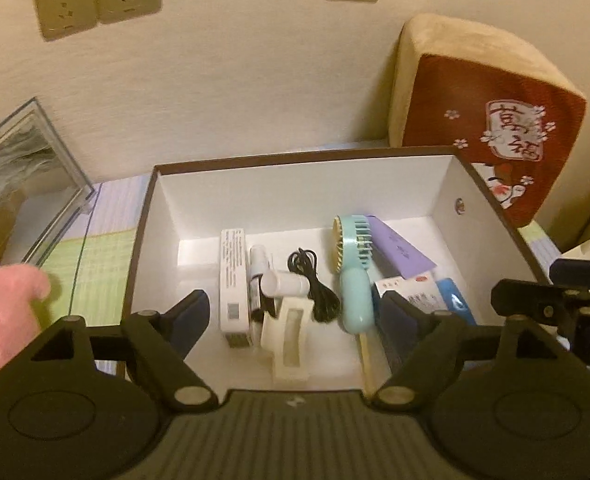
What's the camera's distance to pixel column 420, row 88, in centimetres?
roughly 33.2 centimeters
How much farther from the camera is pixel column 187, row 264 than pixel column 417, row 288, in centimetres?
roughly 6.2 centimeters
depth of pixel column 461, row 32
Report lengths in centimetres.
roughly 34.4 centimeters
